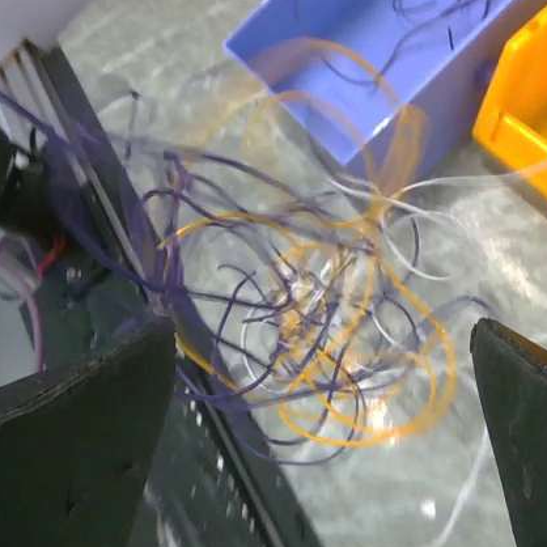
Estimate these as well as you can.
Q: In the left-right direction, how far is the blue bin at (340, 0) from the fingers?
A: 2 millimetres to the right
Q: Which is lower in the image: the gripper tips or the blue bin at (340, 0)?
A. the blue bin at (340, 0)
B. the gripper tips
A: B
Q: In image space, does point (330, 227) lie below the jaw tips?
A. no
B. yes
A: A
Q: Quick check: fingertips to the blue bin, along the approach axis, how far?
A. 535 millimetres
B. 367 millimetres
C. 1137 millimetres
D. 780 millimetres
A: B
